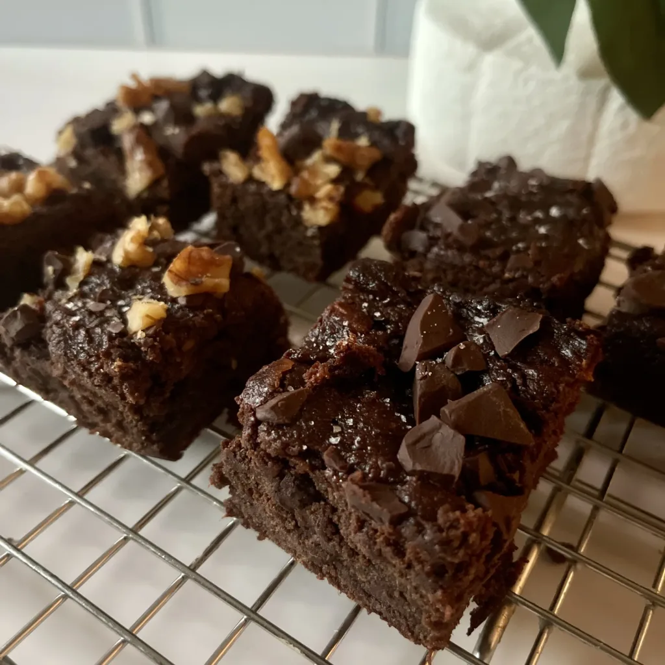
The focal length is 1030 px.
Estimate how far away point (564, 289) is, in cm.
25.8
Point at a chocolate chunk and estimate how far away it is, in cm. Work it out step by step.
Location: (488, 415)
Edge pixels: (446, 404), (530, 433)
Span in pixels = √((530 - 446)² + (433 - 404)²) = 89 px
Actual span ≈ 1.8 cm
Distance = focal length · actual span / span in pixels = 1030 · 1.8 / 89 = 20.8 cm
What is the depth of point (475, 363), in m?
0.22
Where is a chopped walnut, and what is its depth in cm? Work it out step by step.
Location: (140, 161)
Edge pixels: (137, 125), (142, 191)
Span in pixels = √((142 - 137)² + (191 - 125)²) = 66 px
Actual span ≈ 2.0 cm
Distance = focal length · actual span / span in pixels = 1030 · 2.0 / 66 = 31.2 cm
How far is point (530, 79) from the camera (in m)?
0.31
